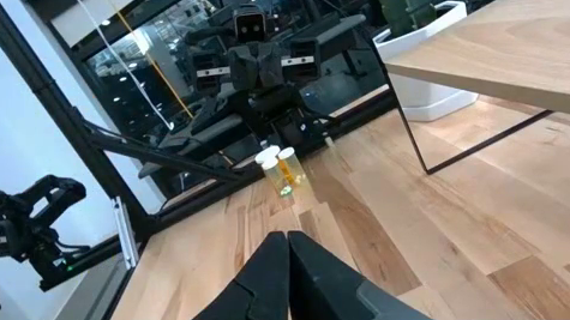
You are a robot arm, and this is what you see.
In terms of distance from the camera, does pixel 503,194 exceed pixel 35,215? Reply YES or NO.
NO
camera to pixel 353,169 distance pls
60.1 centimeters
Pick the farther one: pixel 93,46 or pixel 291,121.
Pixel 93,46
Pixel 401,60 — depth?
40.9 centimeters
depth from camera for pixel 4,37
63.2 centimeters
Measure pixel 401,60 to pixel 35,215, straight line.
80.8 centimeters
